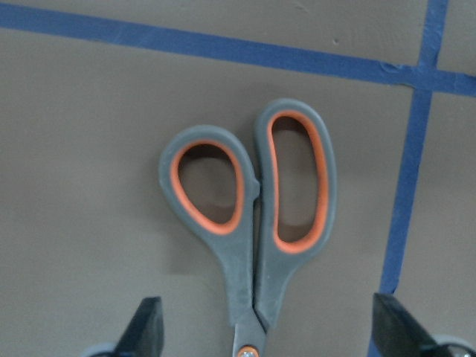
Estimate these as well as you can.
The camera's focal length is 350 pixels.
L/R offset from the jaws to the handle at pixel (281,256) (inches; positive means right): 0.3
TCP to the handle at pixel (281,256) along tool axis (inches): 0.2
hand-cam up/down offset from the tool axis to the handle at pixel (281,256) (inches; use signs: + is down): -0.8
